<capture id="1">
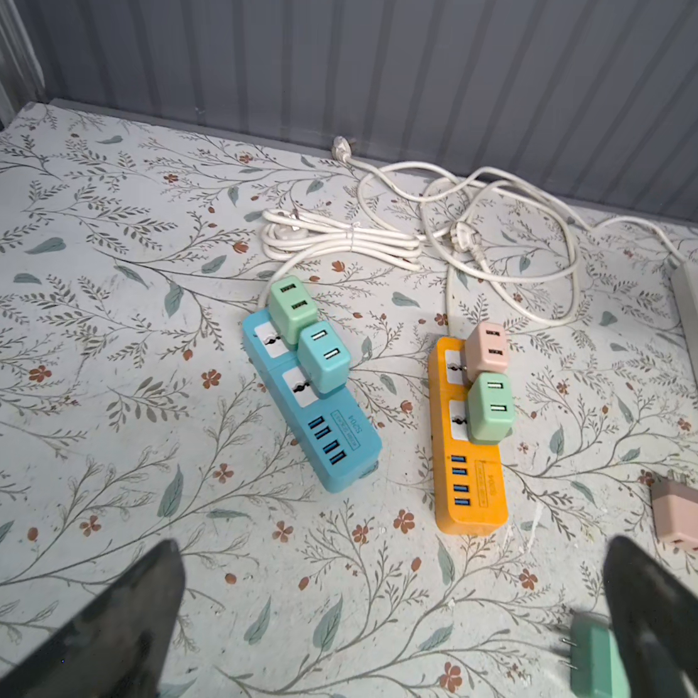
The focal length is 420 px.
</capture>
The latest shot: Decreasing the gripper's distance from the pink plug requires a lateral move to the right.
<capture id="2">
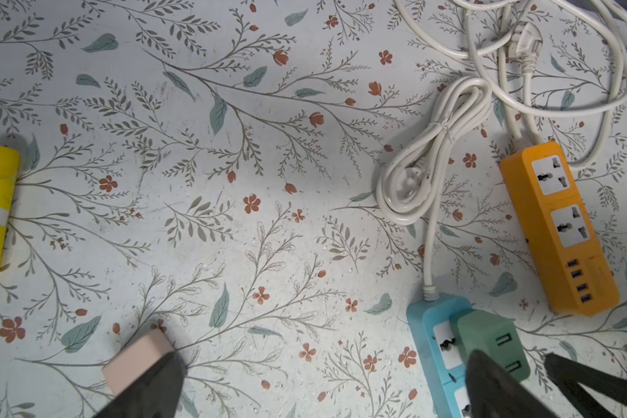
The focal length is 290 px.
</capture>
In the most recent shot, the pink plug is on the left.
